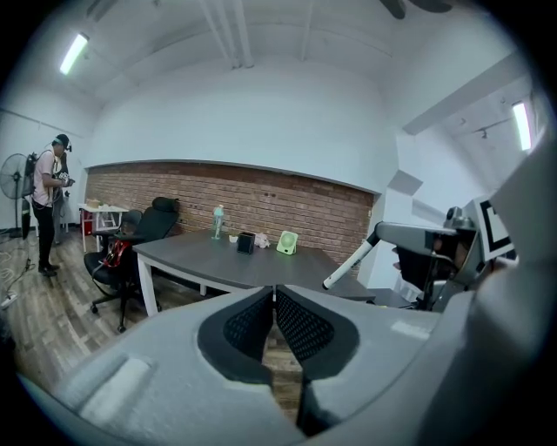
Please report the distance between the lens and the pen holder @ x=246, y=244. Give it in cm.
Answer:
81.6 cm.
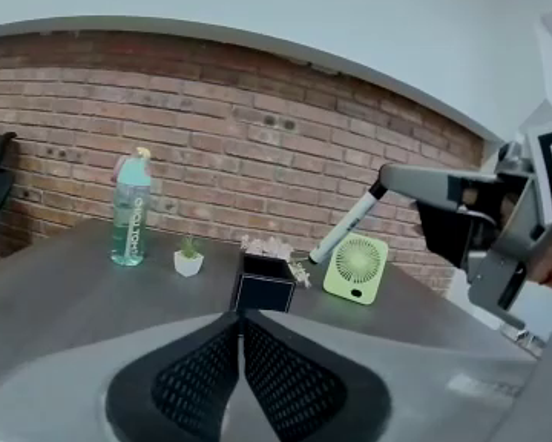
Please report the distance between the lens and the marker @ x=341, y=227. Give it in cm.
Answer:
25.0 cm.
